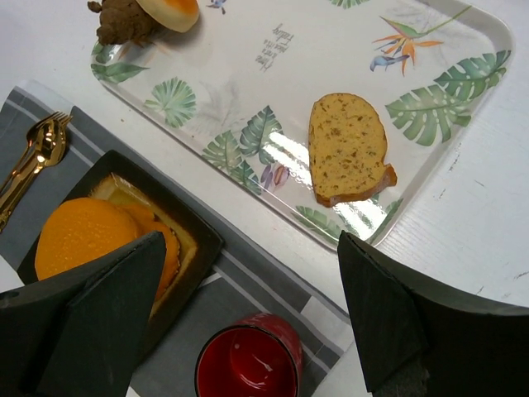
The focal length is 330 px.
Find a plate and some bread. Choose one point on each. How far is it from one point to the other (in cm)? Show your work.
Plate: at (114, 179), depth ≈ 39.4 cm
Bread: at (348, 144), depth ≈ 33.7 cm
Difference in the image plane ≈ 27.3 cm
Depth difference = 39.4 - 33.7 = 5.7 cm
Straight-line distance = √(difference in the image plane² + depth difference²) = √(27.3² + 5.7²) = 27.9 cm
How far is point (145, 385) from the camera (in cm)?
36.0
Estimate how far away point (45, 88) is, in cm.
45.3
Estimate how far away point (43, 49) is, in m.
0.47
